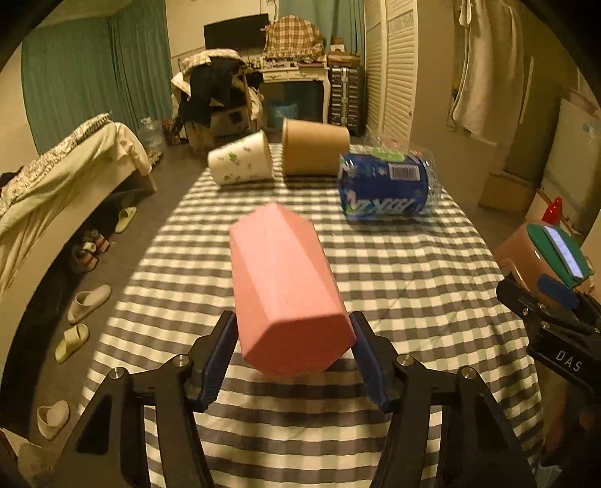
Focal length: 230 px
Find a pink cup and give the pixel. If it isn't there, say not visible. <286, 289>
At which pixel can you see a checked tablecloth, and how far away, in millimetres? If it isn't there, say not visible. <413, 278>, 185 millimetres
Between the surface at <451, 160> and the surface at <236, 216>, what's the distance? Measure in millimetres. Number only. 1297
